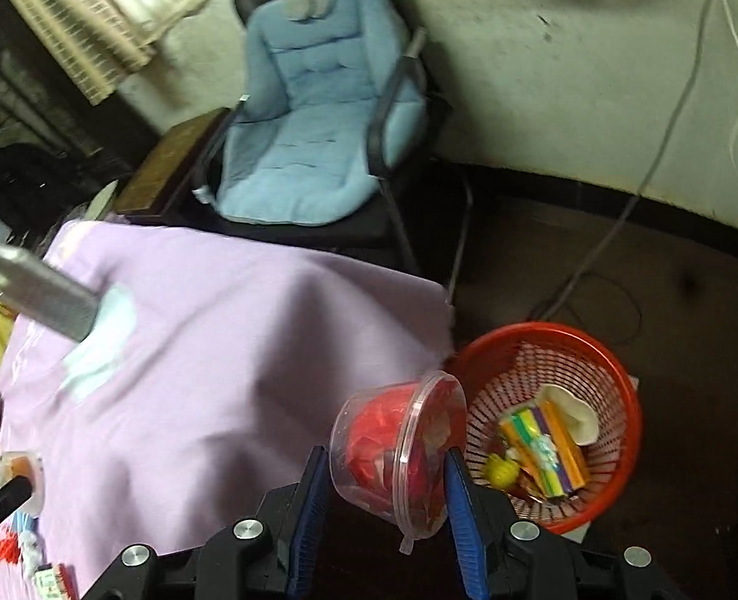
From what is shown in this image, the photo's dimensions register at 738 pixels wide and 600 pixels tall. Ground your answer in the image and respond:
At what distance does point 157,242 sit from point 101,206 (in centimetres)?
181.1

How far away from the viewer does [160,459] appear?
21.3 centimetres

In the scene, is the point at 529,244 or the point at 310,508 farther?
the point at 529,244

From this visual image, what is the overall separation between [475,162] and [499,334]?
86.8 cm

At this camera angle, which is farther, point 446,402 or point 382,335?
point 382,335

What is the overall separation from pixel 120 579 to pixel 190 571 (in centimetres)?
1.6

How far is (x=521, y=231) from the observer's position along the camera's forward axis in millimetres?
1066

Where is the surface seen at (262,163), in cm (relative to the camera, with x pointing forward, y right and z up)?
(91.8, -27.1, 35.6)

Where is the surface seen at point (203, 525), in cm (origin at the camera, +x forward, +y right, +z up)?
(18.9, -10.4, -13.2)

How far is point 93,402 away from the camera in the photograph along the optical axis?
0.981 ft

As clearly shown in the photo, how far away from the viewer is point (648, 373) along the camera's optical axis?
0.737 m

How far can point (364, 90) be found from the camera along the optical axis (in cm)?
82.0

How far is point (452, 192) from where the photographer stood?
121.5 centimetres

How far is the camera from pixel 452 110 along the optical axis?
871 millimetres

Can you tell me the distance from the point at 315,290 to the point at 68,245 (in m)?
0.683

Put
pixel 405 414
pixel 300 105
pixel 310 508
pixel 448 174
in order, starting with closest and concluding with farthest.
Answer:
pixel 310 508, pixel 405 414, pixel 300 105, pixel 448 174

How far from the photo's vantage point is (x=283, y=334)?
0.734ft
